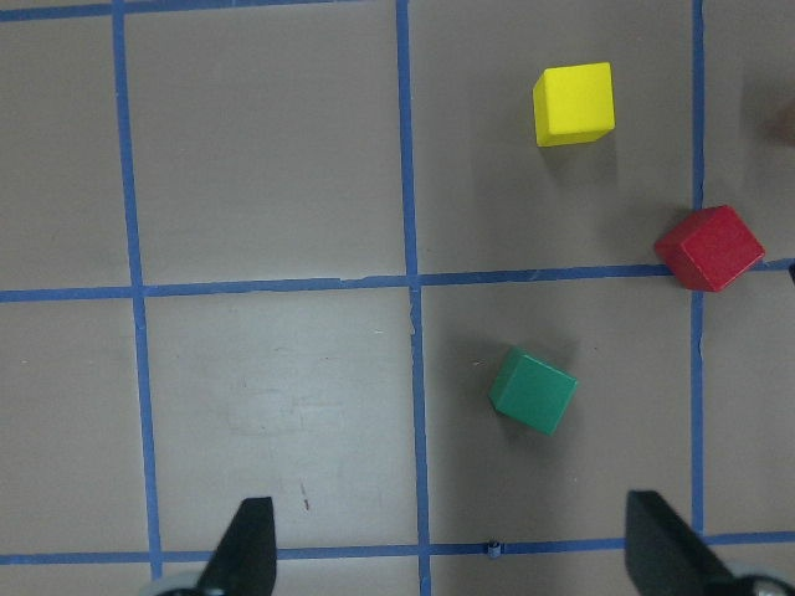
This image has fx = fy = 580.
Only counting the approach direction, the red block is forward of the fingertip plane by 288 mm.
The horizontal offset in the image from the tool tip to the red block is 221 mm right.
